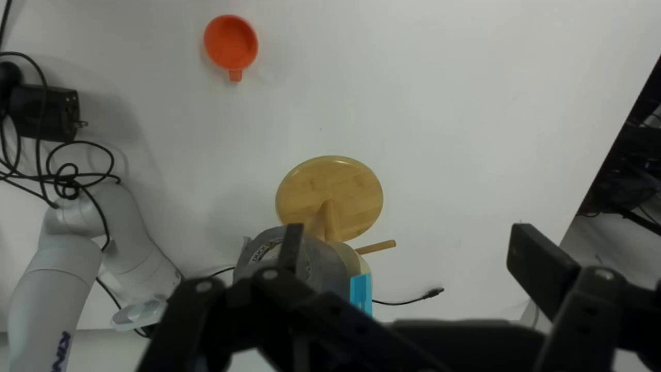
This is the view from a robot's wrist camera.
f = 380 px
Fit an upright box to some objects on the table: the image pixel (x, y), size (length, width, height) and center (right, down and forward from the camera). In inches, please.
orange cup: [230, 41], [2.6, 2.2, 1.3], [-4.4, -6.5, 17.3] in

